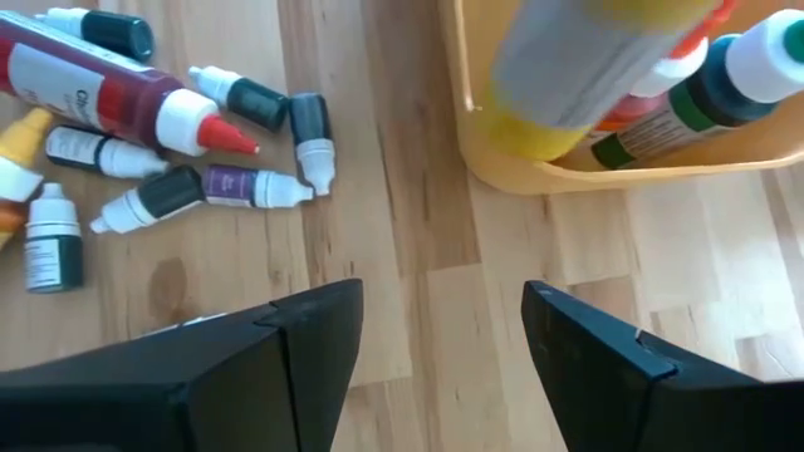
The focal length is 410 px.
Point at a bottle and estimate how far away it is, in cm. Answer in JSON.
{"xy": [127, 99], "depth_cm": 16.9}
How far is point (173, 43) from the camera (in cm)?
20.9
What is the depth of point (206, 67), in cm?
20.9
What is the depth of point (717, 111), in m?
0.154
